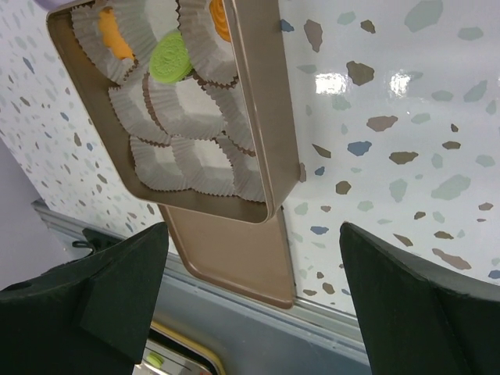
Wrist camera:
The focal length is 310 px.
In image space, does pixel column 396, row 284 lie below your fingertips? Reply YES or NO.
YES
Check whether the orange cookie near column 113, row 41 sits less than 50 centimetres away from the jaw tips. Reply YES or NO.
YES
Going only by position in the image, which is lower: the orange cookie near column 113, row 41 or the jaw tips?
the jaw tips
